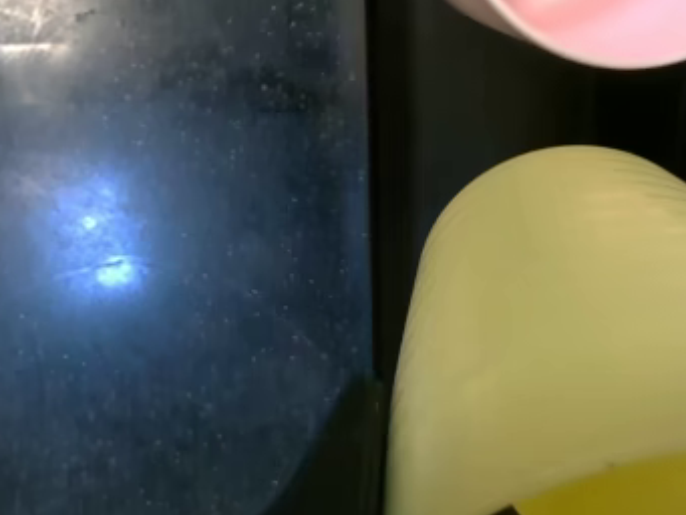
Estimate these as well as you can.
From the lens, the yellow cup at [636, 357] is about 73 mm away.
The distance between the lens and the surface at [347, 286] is 227 mm.
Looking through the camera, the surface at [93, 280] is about 217 mm away.
